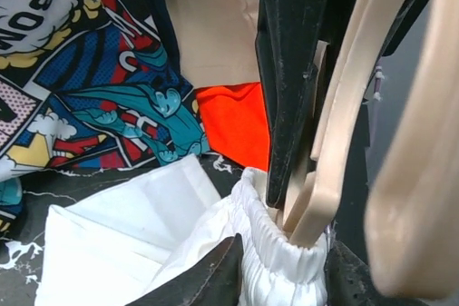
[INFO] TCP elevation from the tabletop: 0.27 m
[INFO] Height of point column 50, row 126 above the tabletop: 0.04 m
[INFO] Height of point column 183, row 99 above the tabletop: 0.03 m
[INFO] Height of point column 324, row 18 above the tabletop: 0.33 m
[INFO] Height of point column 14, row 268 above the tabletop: 0.00 m
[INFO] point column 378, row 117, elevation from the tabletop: 0.00 m
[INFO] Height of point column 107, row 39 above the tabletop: 0.09 m
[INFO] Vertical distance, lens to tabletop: 0.41 m
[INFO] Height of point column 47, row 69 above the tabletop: 0.05 m
